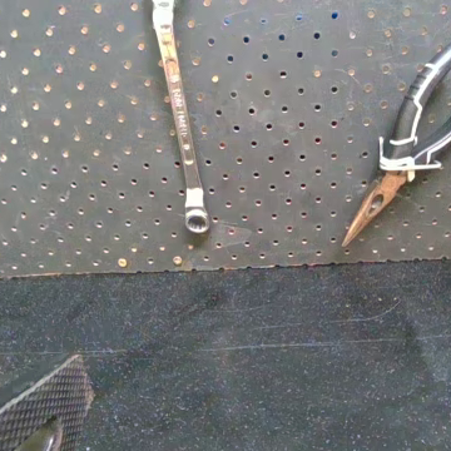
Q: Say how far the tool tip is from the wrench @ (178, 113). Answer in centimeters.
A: approx. 25.0 cm
